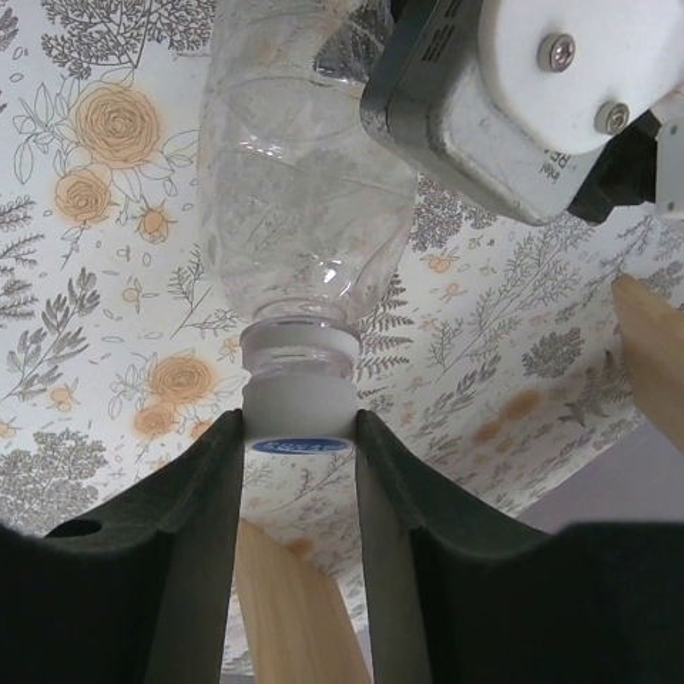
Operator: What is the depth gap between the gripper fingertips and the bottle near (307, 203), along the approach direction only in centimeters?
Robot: 3.5 centimeters
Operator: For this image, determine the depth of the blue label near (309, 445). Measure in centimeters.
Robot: 13.2 centimeters
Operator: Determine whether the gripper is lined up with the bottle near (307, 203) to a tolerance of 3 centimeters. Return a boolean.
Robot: false
